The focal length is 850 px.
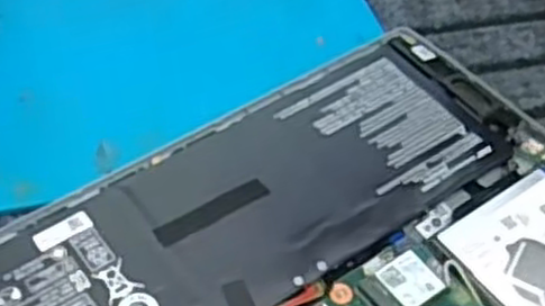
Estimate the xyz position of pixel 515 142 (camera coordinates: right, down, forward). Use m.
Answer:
(0.113, -0.005, 0.411)

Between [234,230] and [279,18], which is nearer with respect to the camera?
[234,230]

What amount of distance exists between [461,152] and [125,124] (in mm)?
156

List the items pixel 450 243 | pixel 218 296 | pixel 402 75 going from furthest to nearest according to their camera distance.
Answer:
pixel 402 75
pixel 450 243
pixel 218 296

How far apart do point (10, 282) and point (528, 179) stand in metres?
0.231

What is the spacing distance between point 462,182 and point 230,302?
0.412 ft

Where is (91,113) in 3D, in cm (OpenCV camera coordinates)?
(-8.7, -1.9, 40.2)

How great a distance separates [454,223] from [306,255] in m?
0.071

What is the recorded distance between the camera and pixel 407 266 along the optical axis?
354 mm

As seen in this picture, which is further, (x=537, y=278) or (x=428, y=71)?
(x=428, y=71)

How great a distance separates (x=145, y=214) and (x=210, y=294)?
0.045m

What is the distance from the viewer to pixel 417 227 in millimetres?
370

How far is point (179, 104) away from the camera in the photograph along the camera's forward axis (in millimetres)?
416

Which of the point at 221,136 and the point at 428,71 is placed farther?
the point at 428,71

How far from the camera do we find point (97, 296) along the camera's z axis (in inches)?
12.67

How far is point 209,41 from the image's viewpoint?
44.6 centimetres

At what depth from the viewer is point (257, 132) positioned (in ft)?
1.278

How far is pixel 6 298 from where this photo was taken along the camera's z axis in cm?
31.5

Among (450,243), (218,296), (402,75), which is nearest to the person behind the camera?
(218,296)

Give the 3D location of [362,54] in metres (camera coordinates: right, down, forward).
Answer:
(0.045, -0.050, 0.436)

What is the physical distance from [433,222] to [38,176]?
175 mm

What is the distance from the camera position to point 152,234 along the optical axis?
1.129ft

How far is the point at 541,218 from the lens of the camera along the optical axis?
381 mm
